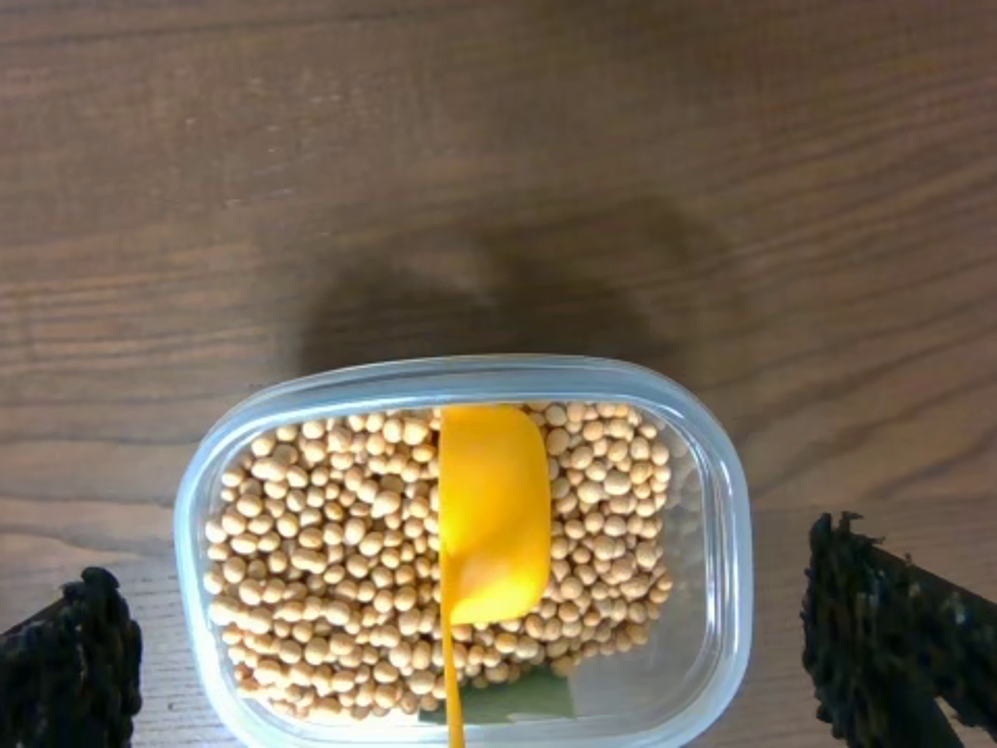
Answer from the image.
From the tips of the fingers, how far forward along the approach axis is the yellow scoop seen at (495, 458)? Reply in plain English.
Depth-wise, along the approach, the yellow scoop seen at (495, 458) lies in front of the fingers by 95mm.
In image terms, is the yellow scoop seen at (495, 458) left of the end effector?
Nope
